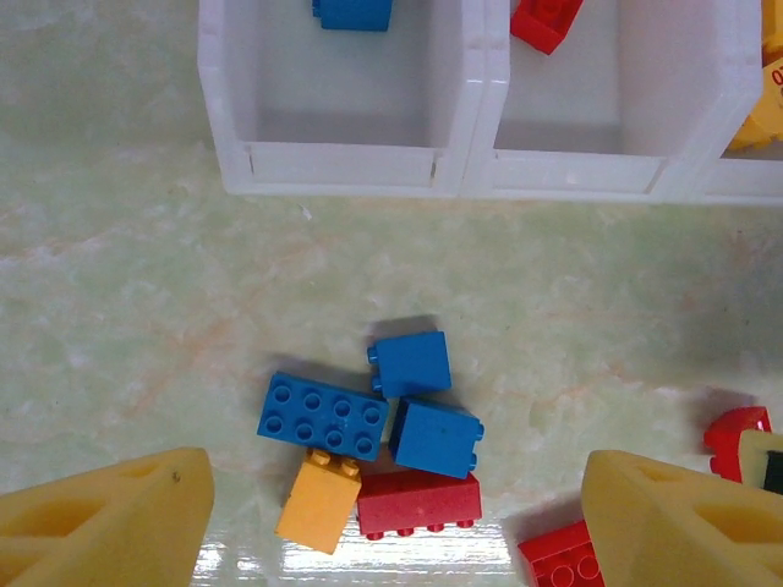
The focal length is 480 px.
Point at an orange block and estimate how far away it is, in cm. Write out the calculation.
Position in the image: (318, 499)
Opposite edges: (292, 489), (351, 512)
Size in the image = √((351 - 292)² + (512 - 489)²) = 63 px
Physical size ≈ 3.2 cm
Distance = focal length · physical size / size in the image = 480 · 3.2 / 63 = 24.4 cm
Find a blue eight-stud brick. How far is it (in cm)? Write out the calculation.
Position in the image: (321, 416)
Opposite edges: (263, 403), (384, 430)
Size in the image = √((384 - 263)² + (430 - 403)²) = 124 px
Physical size ≈ 6.5 cm
Distance = focal length · physical size / size in the image = 480 · 6.5 / 124 = 25.2 cm
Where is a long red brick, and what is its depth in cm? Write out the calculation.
Position in the image: (419, 504)
Opposite edges: (357, 507), (479, 495)
Size in the image = √((479 - 357)² + (507 - 495)²) = 123 px
Physical size ≈ 6.3 cm
Distance = focal length · physical size / size in the image = 480 · 6.3 / 123 = 24.6 cm
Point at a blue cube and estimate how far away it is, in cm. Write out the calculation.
Position in the image: (409, 365)
Opposite edges: (373, 369), (448, 359)
Size in the image = √((448 - 373)² + (369 - 359)²) = 76 px
Physical size ≈ 4.2 cm
Distance = focal length · physical size / size in the image = 480 · 4.2 / 76 = 26.5 cm
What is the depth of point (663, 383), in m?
0.295
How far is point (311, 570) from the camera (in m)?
0.268
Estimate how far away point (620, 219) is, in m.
0.297
